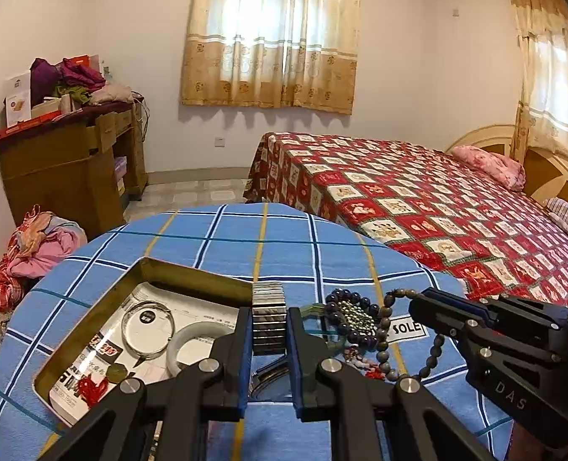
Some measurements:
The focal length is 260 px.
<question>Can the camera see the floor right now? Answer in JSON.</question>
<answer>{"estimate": true}</answer>
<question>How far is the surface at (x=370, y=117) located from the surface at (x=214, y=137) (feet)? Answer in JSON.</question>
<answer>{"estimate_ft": 4.9}</answer>
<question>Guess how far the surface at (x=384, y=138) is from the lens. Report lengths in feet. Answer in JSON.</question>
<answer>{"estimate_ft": 8.0}</answer>
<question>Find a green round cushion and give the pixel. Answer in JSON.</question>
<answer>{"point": null}</answer>
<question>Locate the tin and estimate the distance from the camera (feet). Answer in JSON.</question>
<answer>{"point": [197, 275], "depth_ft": 0.8}</answer>
